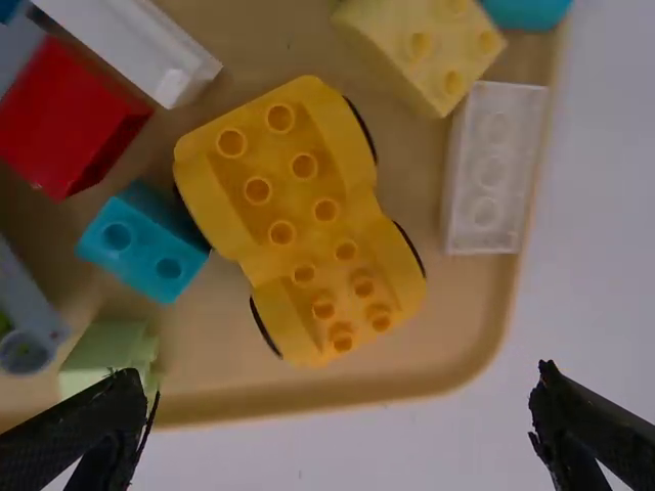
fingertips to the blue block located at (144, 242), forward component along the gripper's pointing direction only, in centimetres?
3.5 centimetres

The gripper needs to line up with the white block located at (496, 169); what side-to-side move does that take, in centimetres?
6.1 centimetres to the right

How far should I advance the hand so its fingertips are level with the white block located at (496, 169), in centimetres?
8.2 centimetres

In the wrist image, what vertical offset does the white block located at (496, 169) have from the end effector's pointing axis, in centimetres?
3.3 centimetres up

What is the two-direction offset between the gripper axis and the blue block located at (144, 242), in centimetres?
5.6 centimetres to the left / 2.3 centimetres up

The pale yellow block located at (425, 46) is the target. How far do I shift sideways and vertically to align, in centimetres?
2.7 centimetres to the right / 7.5 centimetres up

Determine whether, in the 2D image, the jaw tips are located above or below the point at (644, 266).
below

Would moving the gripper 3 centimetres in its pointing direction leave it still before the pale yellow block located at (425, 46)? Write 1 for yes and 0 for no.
1

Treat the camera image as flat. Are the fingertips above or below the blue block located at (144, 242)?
below

